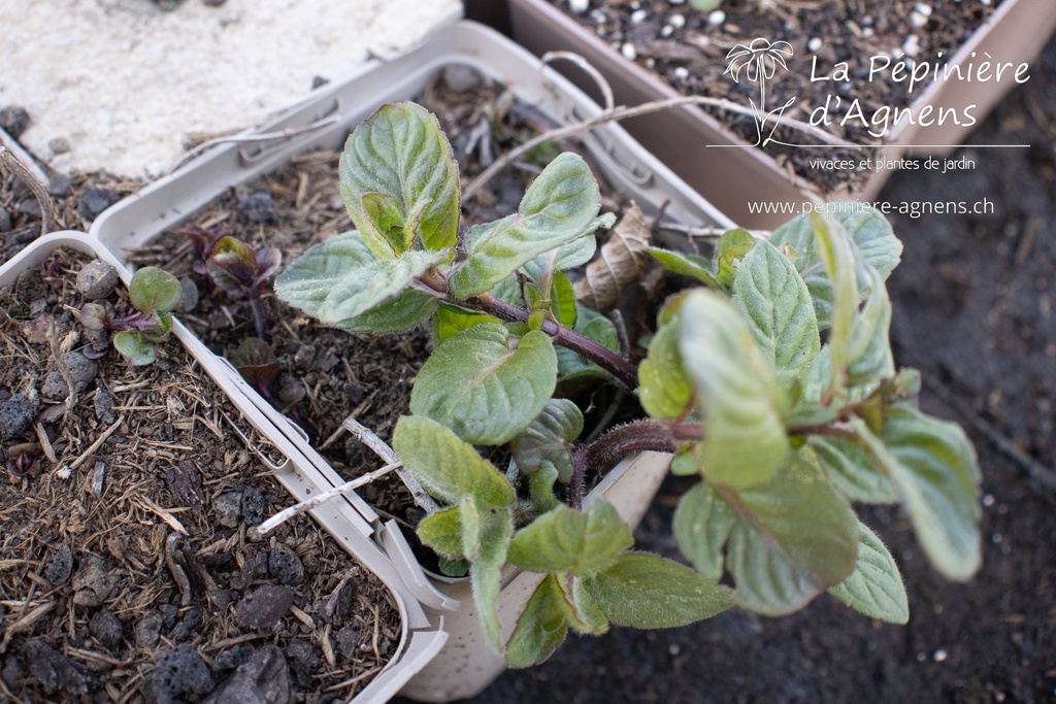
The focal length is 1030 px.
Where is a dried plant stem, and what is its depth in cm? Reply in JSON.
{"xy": [627, 114], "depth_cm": 20.2}
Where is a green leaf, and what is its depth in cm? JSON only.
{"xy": [731, 393], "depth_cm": 10.9}
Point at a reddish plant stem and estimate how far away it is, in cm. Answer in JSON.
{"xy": [564, 338], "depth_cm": 16.3}
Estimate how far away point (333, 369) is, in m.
0.192
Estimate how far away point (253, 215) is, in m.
0.207
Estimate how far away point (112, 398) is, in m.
0.176
